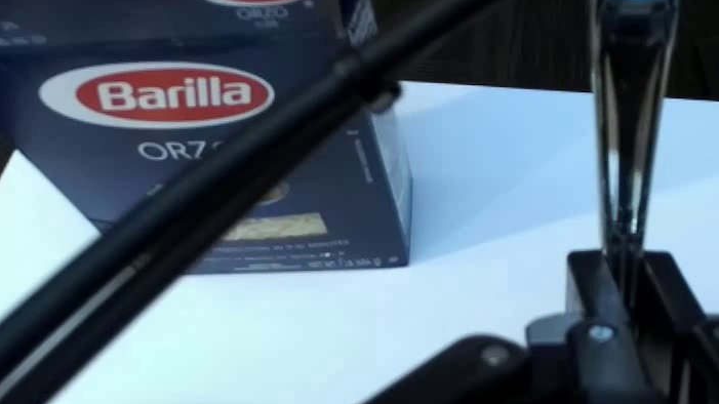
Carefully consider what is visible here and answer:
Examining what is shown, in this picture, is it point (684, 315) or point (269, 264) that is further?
point (269, 264)

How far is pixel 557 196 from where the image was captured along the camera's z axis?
298 mm

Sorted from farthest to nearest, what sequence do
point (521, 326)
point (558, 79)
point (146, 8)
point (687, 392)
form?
point (558, 79) → point (521, 326) → point (146, 8) → point (687, 392)

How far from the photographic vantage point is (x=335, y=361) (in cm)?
27.7

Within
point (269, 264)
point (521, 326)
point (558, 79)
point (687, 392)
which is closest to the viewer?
point (687, 392)

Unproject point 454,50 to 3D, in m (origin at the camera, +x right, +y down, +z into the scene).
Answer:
(0.151, -0.238, 1.180)

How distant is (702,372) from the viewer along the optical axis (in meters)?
0.115

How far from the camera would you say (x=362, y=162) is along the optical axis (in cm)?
23.7

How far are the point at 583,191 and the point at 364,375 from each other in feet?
0.373

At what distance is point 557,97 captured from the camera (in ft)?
1.066

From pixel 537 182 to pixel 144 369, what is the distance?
0.166 metres

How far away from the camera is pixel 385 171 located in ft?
0.806

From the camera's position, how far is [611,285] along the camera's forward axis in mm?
145

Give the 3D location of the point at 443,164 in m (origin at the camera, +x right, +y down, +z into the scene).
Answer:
(0.036, -0.016, 0.316)

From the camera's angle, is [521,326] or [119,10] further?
[521,326]

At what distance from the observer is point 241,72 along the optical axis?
20.3 centimetres

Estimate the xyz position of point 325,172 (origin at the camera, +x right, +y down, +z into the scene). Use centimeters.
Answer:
(-1.0, -0.9, 24.0)

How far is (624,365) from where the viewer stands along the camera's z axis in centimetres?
11.2

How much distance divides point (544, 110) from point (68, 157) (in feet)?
0.610

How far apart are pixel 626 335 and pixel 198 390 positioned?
19.4 cm

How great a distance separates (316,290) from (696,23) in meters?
1.078

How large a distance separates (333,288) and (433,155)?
72 millimetres

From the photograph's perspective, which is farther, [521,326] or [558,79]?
[558,79]
